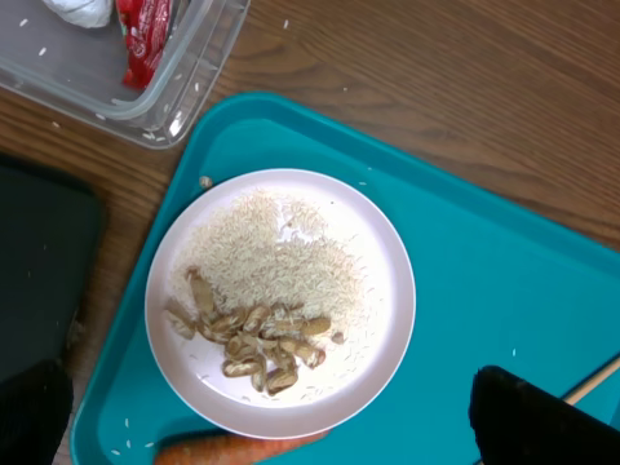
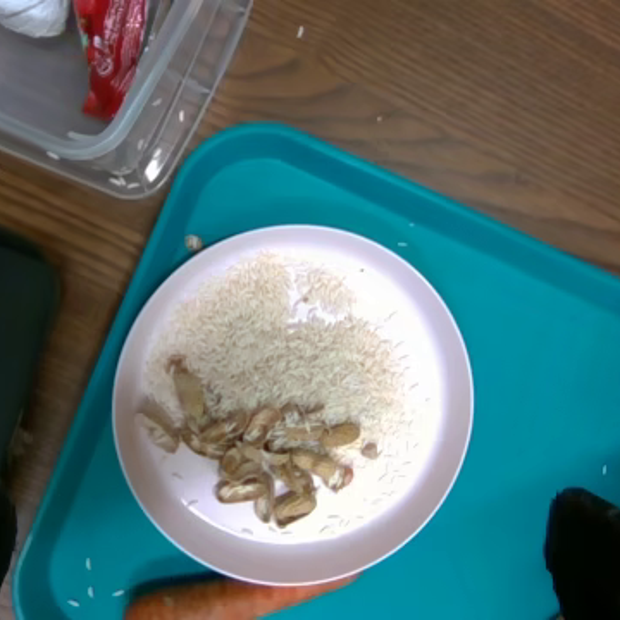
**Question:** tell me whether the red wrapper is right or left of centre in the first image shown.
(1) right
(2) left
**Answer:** (2)

